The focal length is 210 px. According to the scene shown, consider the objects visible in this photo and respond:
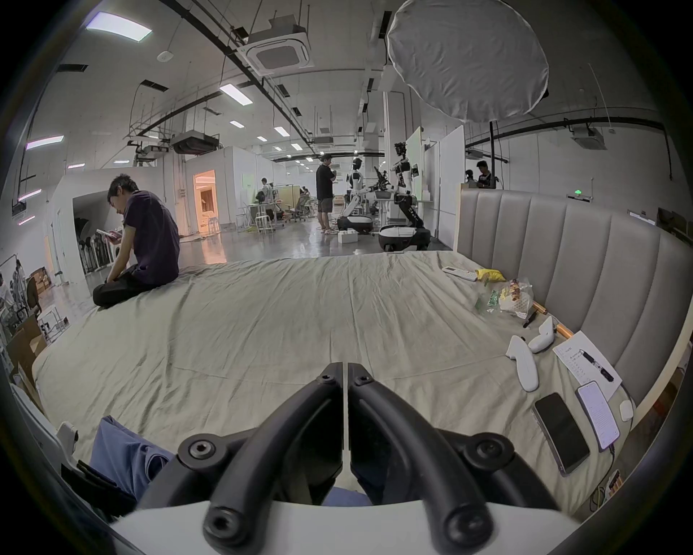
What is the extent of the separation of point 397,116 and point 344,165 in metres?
2.471

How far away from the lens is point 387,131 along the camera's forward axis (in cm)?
489.8

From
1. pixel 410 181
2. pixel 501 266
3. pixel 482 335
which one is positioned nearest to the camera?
pixel 482 335

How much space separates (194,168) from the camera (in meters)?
5.418

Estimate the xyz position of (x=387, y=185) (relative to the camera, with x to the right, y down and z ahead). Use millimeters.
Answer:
(506, -1159, 2383)

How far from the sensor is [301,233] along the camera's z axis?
15.092 feet

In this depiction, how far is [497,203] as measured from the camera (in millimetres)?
644

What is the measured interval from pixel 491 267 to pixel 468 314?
0.399 m

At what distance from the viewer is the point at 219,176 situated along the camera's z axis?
5.650 meters

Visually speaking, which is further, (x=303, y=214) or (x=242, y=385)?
(x=303, y=214)

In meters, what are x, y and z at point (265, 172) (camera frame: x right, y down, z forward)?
(-2.888, -3.720, 6.308)

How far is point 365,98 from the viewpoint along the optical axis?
16.326ft

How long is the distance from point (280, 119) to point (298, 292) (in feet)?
24.889

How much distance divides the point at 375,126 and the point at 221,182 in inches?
222.46

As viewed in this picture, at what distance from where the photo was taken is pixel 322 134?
6.291 metres

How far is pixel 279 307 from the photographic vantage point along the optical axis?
56.6cm

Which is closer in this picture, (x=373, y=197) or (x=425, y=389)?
(x=425, y=389)

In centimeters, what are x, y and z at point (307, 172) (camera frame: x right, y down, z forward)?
(-134.4, -361.1, 637.4)

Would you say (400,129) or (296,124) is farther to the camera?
(296,124)

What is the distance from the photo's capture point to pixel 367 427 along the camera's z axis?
0.232 ft

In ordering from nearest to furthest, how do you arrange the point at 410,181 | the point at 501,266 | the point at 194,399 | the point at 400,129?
the point at 194,399 → the point at 501,266 → the point at 410,181 → the point at 400,129

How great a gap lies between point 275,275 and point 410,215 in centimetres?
232.8

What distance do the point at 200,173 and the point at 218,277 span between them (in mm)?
7630
